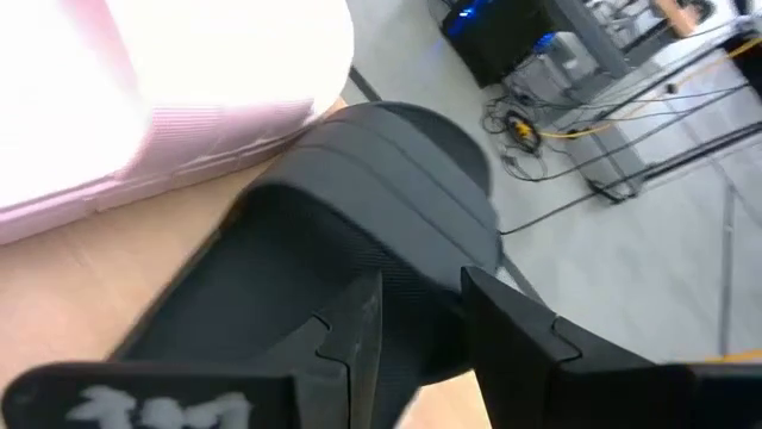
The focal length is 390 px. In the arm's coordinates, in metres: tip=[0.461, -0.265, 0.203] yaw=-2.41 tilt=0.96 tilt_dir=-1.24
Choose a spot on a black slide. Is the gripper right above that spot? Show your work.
Black slide: at (356, 227)
Spot straight below the gripper: (408, 287)
Error right in the image ≈ -0.019 m
Error up in the image ≈ 0.015 m
Image right, in the arm's axes = (cos(yaw), sin(yaw)) = (cos(-2.41), sin(-2.41)) = (-0.744, -0.668)
Image up, in the arm's axes = (-sin(yaw), cos(yaw)) = (0.668, -0.744)
Move = error right × image right + error up × image up = -0.019 × (-0.744, -0.668) + 0.015 × (0.668, -0.744) = (0.024, 0.002) m
Goal = tip + move = (0.461, -0.265) + (0.024, 0.002) = (0.485, -0.263) m
Length of the move = √(0.024² + 0.002²) = 0.024 m
Lined up (within 0.02 m)? 0.024 ≥ 0.02, so no
